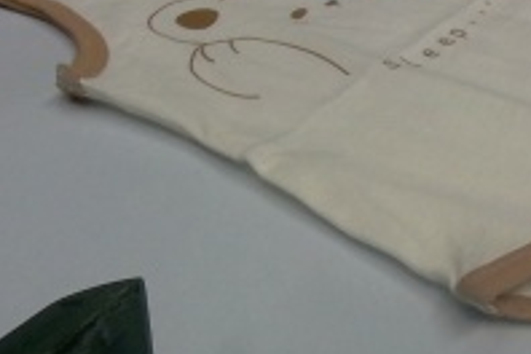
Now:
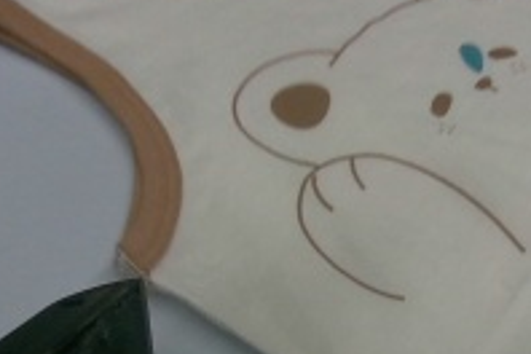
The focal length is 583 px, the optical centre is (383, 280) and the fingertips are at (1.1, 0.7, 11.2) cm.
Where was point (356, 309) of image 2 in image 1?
[224, 103]
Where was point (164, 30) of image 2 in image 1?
out of view
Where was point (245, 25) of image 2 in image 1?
out of view
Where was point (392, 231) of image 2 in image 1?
[255, 69]
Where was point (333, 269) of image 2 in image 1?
[210, 87]
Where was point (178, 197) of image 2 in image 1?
[105, 59]
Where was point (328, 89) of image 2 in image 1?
[218, 11]
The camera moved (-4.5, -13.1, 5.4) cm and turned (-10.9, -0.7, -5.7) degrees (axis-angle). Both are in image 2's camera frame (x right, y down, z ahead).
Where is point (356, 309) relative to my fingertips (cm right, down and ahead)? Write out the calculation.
In image 1: (224, 103)
Lens distortion: small
Without the rotation = (224, 103) rotated by (10.9, 0.7, 5.7) degrees = (244, -43)
Disparity in y = -43 - 309 = -352 px
Pixels from centre = -43 - 280 = -323 px
Depth = (focal length * move down - pixels from centre * move ahead) / disparity = (583 * (-13.1) - (-323) * 5.4) / (-352) = (-7637.3 - (-1744.2)) / (-352) = -5893.1 / (-352) = 16.7 cm
Right of the camera = (x - centre x) * depth / focal length = (356 - 383) * 16.7 / 583 = -0.8 cm
Down from the camera = (y - centre y) * depth / focal length = (309 - 280) * 16.7 / 583 = 0.8 cm
Offset = (right, down, depth) - fingertips = (-0.8, 0.8, 16.7) - (1.1, 0.7, 11.2) = (-1.9, 0.1, 5.5) cm
Would closing now pinch that exact spot? no
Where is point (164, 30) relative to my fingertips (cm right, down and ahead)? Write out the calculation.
In image 1: out of view, so can't triangulate
Depth by eye ≈ 22.1 cm
Right of the camera ≈ -8.4 cm
Down from the camera ≈ -9.6 cm
Offset = (right, down, depth) - fingertips = (-8.4, -9.6, 22.1) - (1.1, 0.7, 11.2) = (-9.5, -10.3, 10.9) cm
Would closing now pinch that exact spot? no
